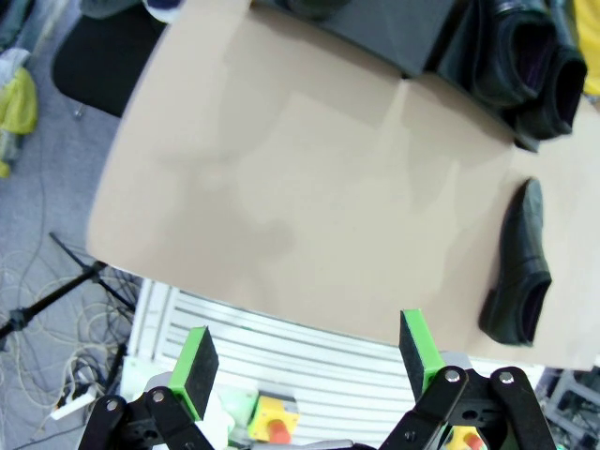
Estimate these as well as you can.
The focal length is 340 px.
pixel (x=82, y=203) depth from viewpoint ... 1.137 meters
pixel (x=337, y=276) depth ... 0.431 meters
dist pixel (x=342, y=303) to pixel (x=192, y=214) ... 0.221 meters
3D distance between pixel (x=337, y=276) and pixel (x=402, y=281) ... 0.098 meters
